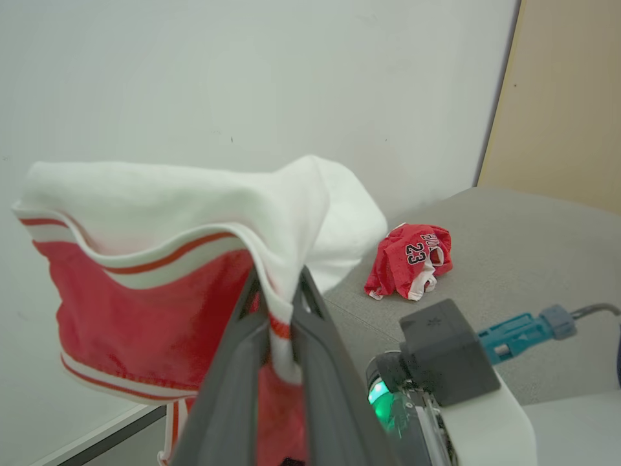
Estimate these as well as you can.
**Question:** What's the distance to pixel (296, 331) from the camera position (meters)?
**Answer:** 0.083 meters

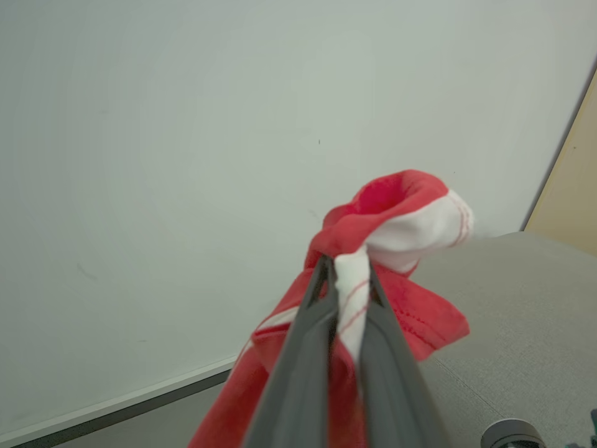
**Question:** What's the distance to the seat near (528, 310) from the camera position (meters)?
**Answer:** 0.595 meters

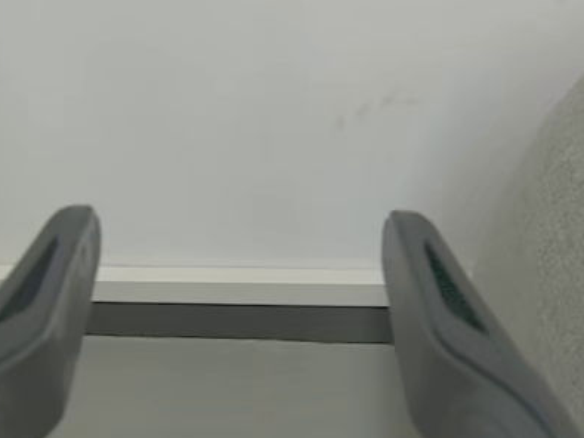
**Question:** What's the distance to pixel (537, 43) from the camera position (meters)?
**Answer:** 0.409 meters

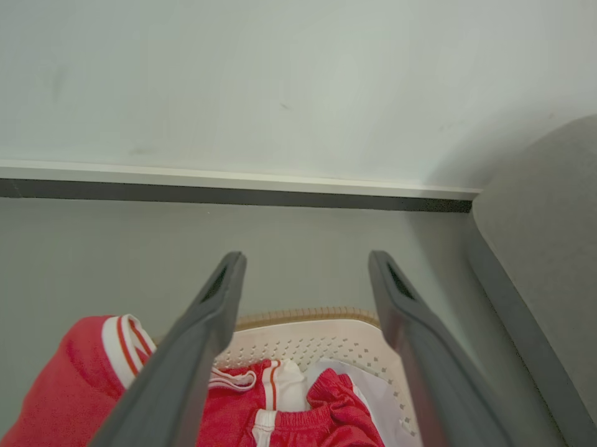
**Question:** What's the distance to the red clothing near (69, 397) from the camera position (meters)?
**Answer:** 0.175 meters

